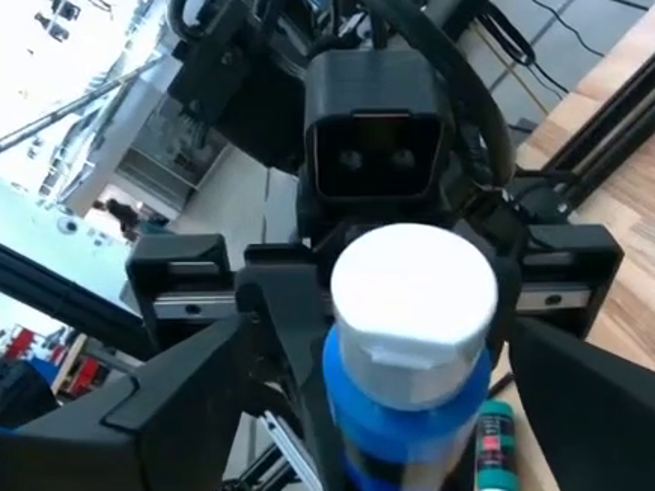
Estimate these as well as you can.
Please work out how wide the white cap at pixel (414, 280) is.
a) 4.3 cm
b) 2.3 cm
b) 2.3 cm

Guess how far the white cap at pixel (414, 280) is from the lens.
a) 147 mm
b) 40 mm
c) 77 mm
c) 77 mm

